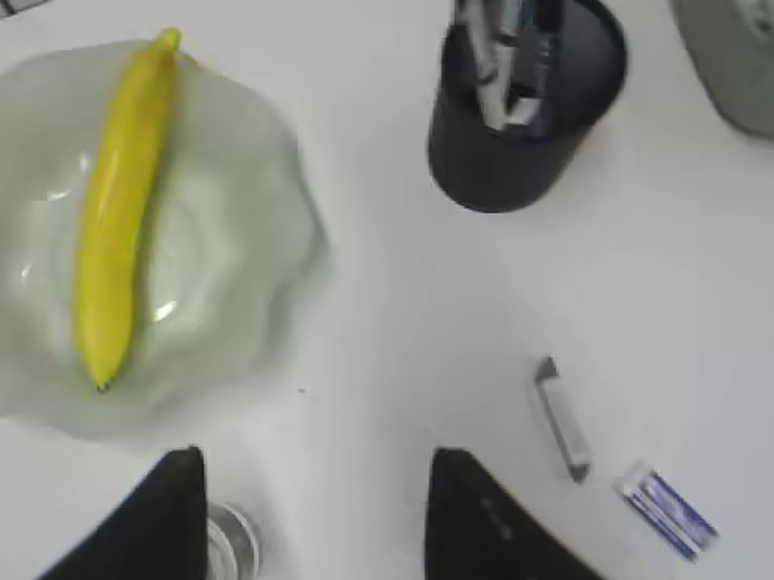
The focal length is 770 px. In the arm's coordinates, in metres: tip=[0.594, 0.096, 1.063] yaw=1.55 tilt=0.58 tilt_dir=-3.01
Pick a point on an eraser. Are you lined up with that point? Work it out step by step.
Eraser: pixel (666, 510)
Going straight down, the gripper lands at: (359, 477)
Offset right in the image ≈ 0.153 m
Offset up in the image ≈ -0.014 m
Image right, in the arm's axes = (cos(yaw), sin(yaw)) = (cos(1.55), sin(1.55)) = (0.021, 1.000)
Image up, in the arm's axes = (-sin(yaw), cos(yaw)) = (-1.000, 0.021)
Move = offset right · image right + offset up · image up = 0.153 · (0.021, 1.000) + (-0.014) · (-1.000, 0.021) = (0.017, 0.153) m
Target = tip + move = (0.594, 0.096) + (0.017, 0.153) = (0.611, 0.249) m
Length of the move = √(0.017² + 0.153²) = 0.154 m
Lined up (within 0.02 m)? 0.154 ≥ 0.02, so no
